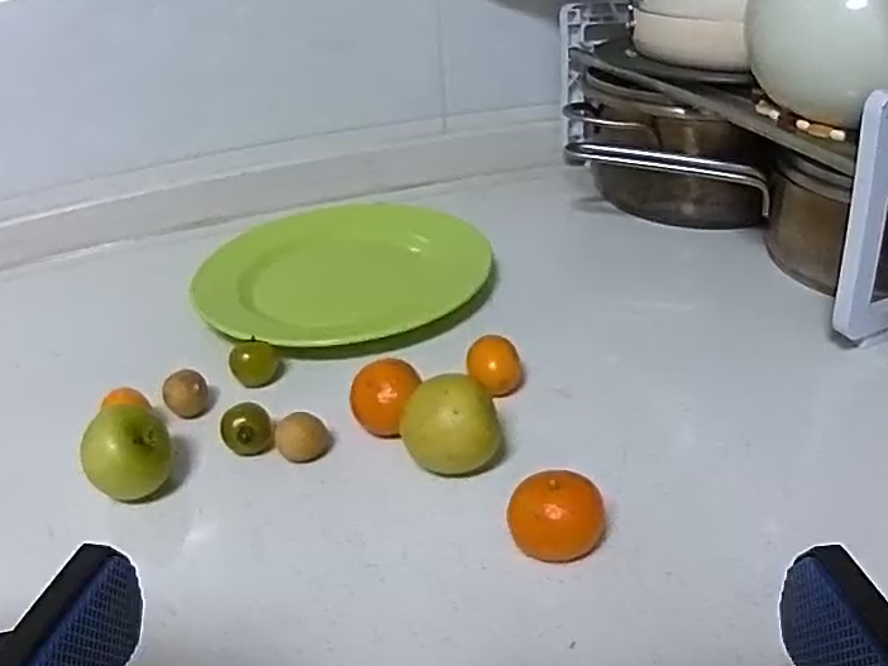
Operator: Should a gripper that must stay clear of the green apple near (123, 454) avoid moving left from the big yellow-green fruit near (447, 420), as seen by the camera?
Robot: Yes
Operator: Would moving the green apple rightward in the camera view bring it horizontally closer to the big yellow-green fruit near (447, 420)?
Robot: Yes
